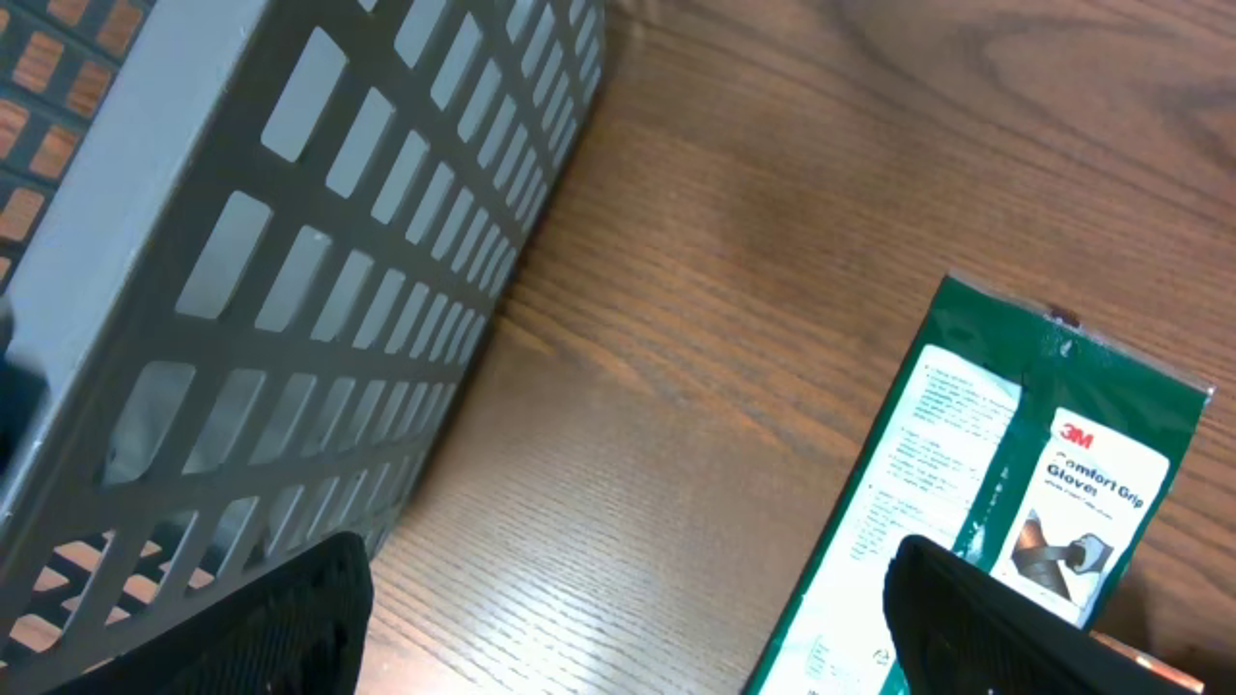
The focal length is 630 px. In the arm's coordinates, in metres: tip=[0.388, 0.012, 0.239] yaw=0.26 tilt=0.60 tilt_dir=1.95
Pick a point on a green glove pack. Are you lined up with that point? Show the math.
Green glove pack: pixel (1036, 421)
Going straight down, the gripper lands at: (656, 476)
Offset right in the picture ~ 0.190 m
Offset up in the picture ~ 0.030 m
Picture right, in the arm's axes = (cos(yaw), sin(yaw)) = (cos(0.26), sin(0.26)) = (0.966, 0.257)
Picture up, in the arm's axes = (-sin(yaw), cos(yaw)) = (-0.257, 0.966)
Move = offset right * picture right + offset up * picture up = 0.190 * (0.966, 0.257) + 0.030 * (-0.257, 0.966) = (0.176, 0.078) m
New position = tip + move = (0.388, 0.012) + (0.176, 0.078) = (0.564, 0.090) m
Distance to move = sqrt(0.176**2 + 0.078**2) = 0.193 m
Lined up (within 0.02 m)? 0.193 >= 0.02, so no
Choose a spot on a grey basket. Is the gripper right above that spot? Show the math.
Grey basket: pixel (273, 251)
Going straight down, the gripper lands at: (656, 476)
Offset right in the picture ~ -0.076 m
Offset up in the picture ~ 0.059 m
Picture right, in the arm's axes = (cos(yaw), sin(yaw)) = (cos(0.26), sin(0.26)) = (0.966, 0.257)
Picture up, in the arm's axes = (-sin(yaw), cos(yaw)) = (-0.257, 0.966)
Move = offset right * picture right + offset up * picture up = -0.076 * (0.966, 0.257) + 0.059 * (-0.257, 0.966) = (-0.089, 0.037) m
New position = tip + move = (0.388, 0.012) + (-0.089, 0.037) = (0.299, 0.049) m
Distance to move = sqrt((-0.089)**2 + 0.037**2) = 0.096 m
Lined up (within 0.02 m)? 0.096 >= 0.02, so no
